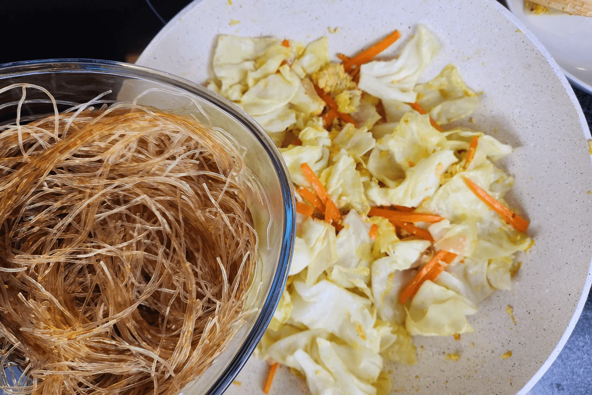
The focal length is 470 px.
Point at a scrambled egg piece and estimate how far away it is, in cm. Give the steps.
Pixel: (333, 79)
Endpoints: (312, 74), (355, 84)
Span in pixels = √((355 - 312)² + (84 - 74)²) = 44 px
Actual span ≈ 3.0 cm
Depth = focal length × actual span / span in pixels = 470 × 3.0 / 44 = 32.0 cm
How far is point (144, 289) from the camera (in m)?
0.245
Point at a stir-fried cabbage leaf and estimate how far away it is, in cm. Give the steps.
Pixel: (414, 182)
Endpoints: (376, 205), (455, 156)
Span in pixels = √((455 - 376)² + (205 - 156)²) = 93 px
Actual span ≈ 5.9 cm
Depth = focal length × actual span / span in pixels = 470 × 5.9 / 93 = 29.8 cm
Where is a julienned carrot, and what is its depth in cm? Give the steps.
Pixel: (404, 216)
Endpoints: (368, 212), (442, 219)
Span in pixels = √((442 - 368)² + (219 - 212)²) = 74 px
Actual span ≈ 4.8 cm
Depth = focal length × actual span / span in pixels = 470 × 4.8 / 74 = 30.5 cm
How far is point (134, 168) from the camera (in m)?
0.238
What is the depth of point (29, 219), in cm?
23.5
